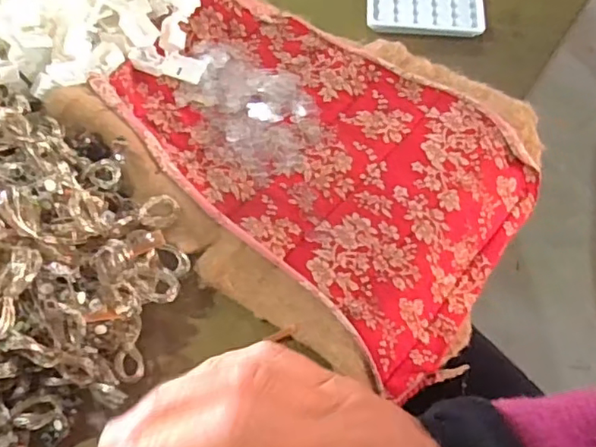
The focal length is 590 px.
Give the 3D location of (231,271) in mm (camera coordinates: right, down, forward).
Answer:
(-41, 30, 373)

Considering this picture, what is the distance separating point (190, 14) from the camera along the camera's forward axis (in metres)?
0.453

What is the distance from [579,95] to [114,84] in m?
1.350

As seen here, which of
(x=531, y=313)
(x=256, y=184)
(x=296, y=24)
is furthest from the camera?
(x=531, y=313)

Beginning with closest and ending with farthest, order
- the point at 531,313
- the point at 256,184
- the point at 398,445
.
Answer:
the point at 398,445, the point at 256,184, the point at 531,313

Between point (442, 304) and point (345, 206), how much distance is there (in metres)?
0.093

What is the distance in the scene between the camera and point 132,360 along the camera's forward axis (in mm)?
345

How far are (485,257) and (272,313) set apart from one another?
158 millimetres

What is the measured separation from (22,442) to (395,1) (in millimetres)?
414

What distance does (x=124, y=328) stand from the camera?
1.163ft

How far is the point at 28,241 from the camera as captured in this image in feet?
1.079

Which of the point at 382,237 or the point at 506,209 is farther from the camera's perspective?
the point at 506,209

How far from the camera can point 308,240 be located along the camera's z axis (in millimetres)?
384

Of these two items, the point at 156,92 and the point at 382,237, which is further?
the point at 156,92

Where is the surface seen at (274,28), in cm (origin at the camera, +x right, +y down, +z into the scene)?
(-1.8, -15.6, 46.6)

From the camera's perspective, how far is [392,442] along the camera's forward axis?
21.5cm

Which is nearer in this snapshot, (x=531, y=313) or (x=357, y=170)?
(x=357, y=170)

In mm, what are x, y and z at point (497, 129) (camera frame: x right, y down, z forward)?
(146, -69, 421)

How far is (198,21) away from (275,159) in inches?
5.38

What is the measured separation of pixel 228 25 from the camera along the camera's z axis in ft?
1.522

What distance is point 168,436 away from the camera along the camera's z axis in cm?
19.4

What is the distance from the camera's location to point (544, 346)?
3.738 feet

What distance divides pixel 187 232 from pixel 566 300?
3.140ft
